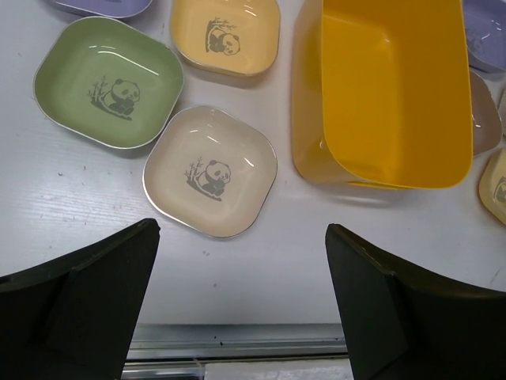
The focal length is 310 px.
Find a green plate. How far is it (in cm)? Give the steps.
Pixel: (107, 83)
Edges: (83, 134), (135, 30)
Apparent size = √((135 − 83)² + (134 − 30)²) = 116 px
Physical size ≈ 13.8 cm
Distance = focal length × physical size / apparent size = 310 × 13.8 / 116 = 36.9 cm
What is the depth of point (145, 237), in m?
0.134
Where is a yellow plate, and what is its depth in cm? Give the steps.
Pixel: (229, 37)
Edges: (173, 38), (278, 38)
Apparent size = 278 − 173 = 105 px
Physical size ≈ 14.1 cm
Distance = focal length × physical size / apparent size = 310 × 14.1 / 105 = 41.6 cm
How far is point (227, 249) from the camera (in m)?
0.389
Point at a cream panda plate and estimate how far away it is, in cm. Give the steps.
Pixel: (211, 168)
Edges: (156, 144), (265, 199)
Apparent size = √((265 − 156)² + (199 − 144)²) = 122 px
Physical size ≈ 15.2 cm
Distance = focal length × physical size / apparent size = 310 × 15.2 / 122 = 38.6 cm
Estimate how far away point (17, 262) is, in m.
0.325
